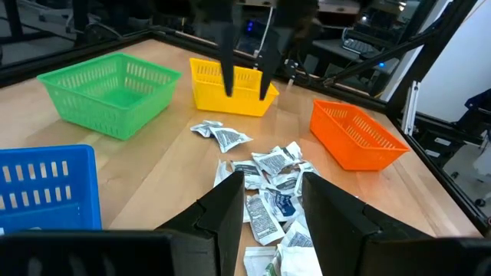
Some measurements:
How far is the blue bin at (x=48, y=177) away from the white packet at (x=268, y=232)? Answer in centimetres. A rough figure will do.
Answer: Approximately 20 centimetres.
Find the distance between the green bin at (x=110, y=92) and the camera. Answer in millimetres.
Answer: That's 388 millimetres.
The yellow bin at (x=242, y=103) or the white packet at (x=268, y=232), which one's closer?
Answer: It's the white packet.
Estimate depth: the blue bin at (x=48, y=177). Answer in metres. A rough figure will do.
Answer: About 0.20 metres from the camera.
